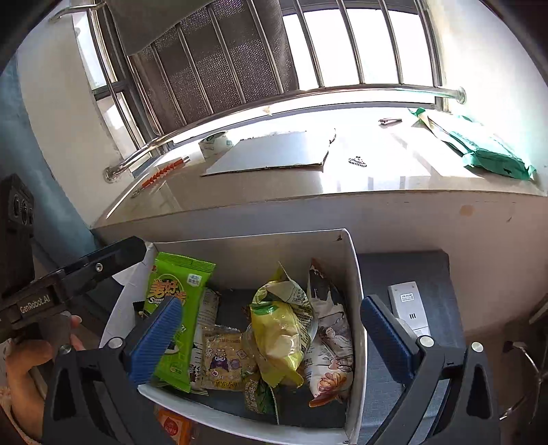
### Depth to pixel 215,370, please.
22.1 cm

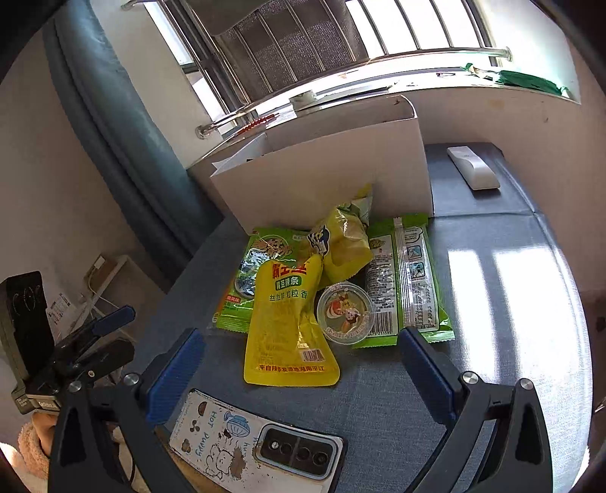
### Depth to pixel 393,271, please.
19.4 cm

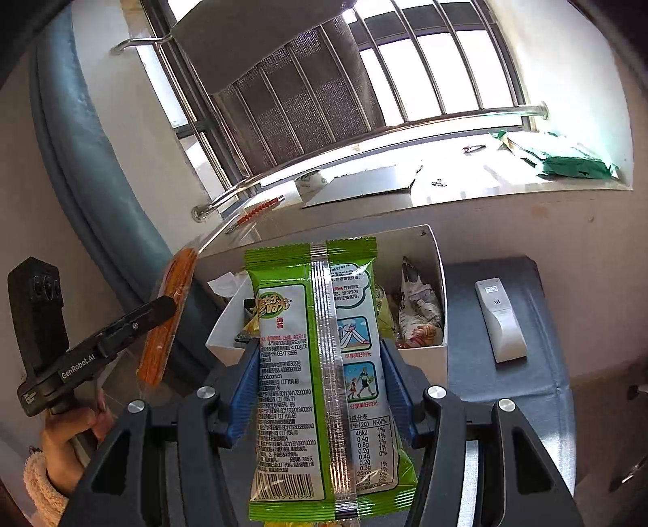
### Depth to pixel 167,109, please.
69.8 cm

